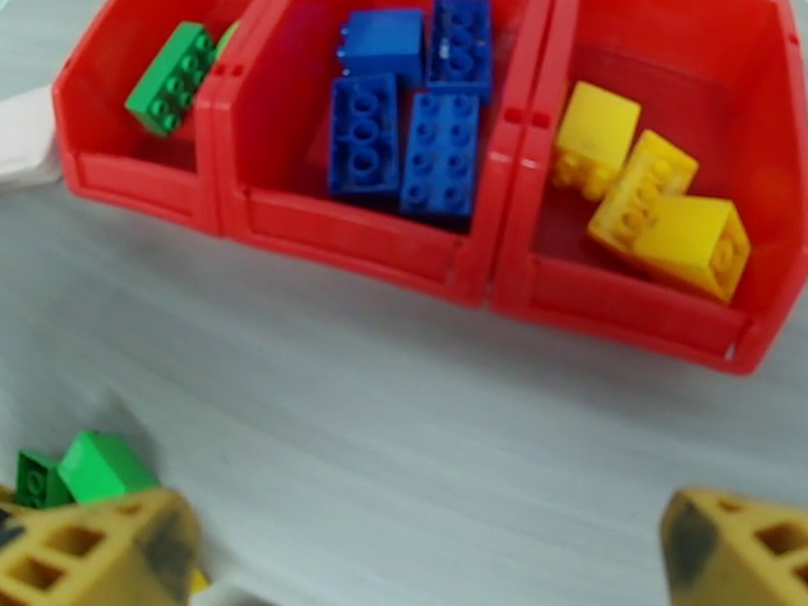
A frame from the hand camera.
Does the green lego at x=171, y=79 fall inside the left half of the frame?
yes

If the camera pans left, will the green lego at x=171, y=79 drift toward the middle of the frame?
yes

